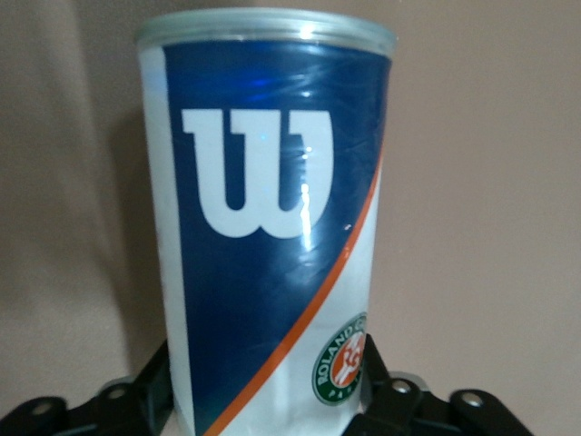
Operator: Tell me how far the end effector's fingertips are from the can @ <265, 99>.
Robot: 12.1 centimeters
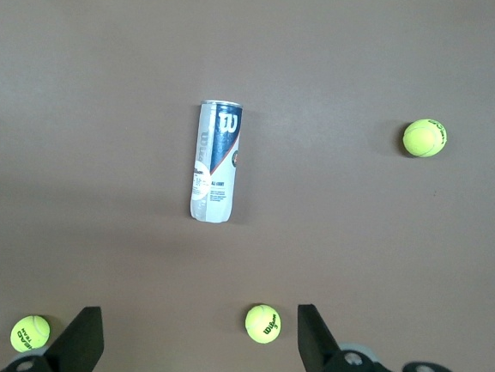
Operator: Tell me how far the end effector's fingertips are from the can @ <217, 145>.
Robot: 41.9 centimeters
